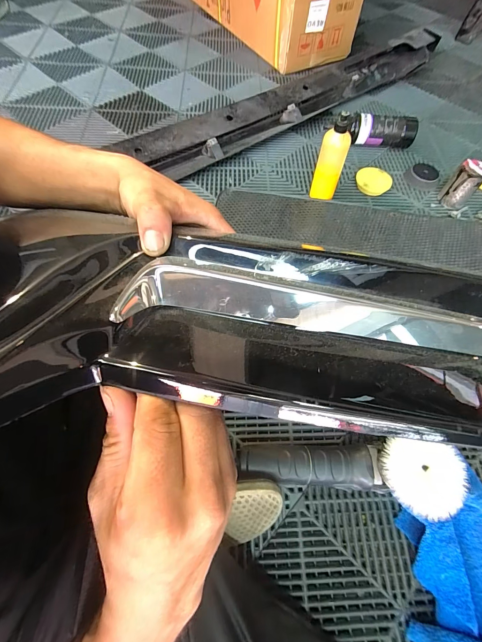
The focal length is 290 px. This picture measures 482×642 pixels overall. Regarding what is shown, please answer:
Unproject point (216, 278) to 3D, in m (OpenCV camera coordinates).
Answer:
(-0.015, -0.027, 0.189)

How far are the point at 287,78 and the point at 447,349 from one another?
4.319 feet

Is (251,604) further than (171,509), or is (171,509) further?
(251,604)

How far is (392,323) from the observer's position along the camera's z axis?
0.581 ft

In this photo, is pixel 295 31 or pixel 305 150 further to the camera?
pixel 295 31

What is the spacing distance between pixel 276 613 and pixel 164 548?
37.9 cm

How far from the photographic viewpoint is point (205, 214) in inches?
10.62

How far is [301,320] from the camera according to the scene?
182 millimetres

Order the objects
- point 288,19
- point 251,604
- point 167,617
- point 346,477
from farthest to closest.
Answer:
point 288,19 > point 346,477 > point 251,604 > point 167,617

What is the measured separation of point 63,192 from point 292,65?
1263 millimetres

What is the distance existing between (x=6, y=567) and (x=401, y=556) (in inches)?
20.28

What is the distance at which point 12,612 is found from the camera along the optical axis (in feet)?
0.933

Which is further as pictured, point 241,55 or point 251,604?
point 241,55

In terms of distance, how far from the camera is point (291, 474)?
1.451 feet

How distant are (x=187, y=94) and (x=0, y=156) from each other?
3.314 feet

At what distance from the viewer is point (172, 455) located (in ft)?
0.468

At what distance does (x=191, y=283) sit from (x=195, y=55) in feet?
4.690

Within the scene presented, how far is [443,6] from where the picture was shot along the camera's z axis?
1627 mm

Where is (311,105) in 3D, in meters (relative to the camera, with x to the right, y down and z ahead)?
(0.240, -0.724, 0.990)

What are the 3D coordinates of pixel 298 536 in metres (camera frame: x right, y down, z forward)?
(0.092, 0.340, 0.456)

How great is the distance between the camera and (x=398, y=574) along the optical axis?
0.434 metres

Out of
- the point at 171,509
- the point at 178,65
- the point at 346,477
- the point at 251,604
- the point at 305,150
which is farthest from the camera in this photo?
the point at 178,65

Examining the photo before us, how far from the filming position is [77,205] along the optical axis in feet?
1.007
